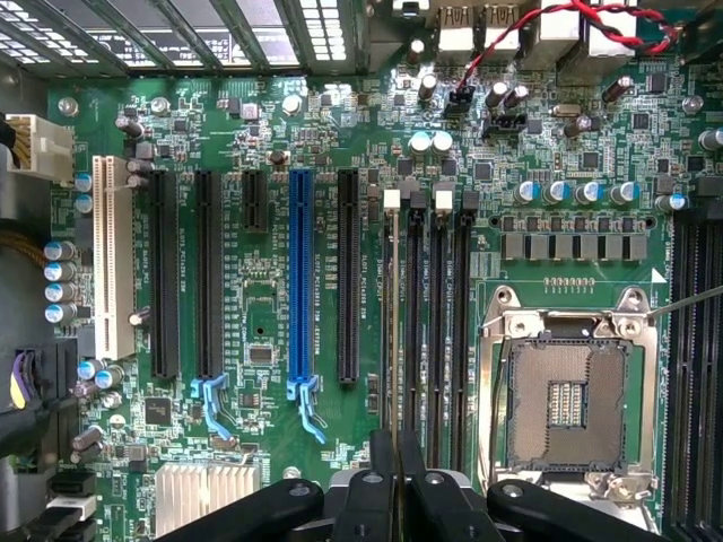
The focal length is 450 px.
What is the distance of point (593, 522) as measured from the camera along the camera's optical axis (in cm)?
8.9

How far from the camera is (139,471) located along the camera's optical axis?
20.4cm

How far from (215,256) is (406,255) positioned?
0.084 meters

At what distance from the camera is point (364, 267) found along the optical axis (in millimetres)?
197

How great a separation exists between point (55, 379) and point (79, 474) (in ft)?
0.157

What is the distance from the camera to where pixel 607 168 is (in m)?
0.191

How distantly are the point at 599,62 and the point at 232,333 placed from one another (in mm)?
186

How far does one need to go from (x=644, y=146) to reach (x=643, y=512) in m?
0.156

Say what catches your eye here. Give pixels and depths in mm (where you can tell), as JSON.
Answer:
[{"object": "white end clip", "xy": [393, 198], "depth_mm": 177}, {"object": "ram", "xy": [393, 328]}, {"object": "bare processor socket", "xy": [564, 395], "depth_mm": 194}]

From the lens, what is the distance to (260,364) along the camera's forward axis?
20.0 centimetres

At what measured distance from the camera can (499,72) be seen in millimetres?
191

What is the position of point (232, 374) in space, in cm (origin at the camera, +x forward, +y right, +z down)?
(20.1, -5.8, 4.4)

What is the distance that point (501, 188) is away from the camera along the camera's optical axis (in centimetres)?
19.3

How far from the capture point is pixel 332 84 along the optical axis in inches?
7.66

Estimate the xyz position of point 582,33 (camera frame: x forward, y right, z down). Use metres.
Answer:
(0.163, 0.082, -0.090)
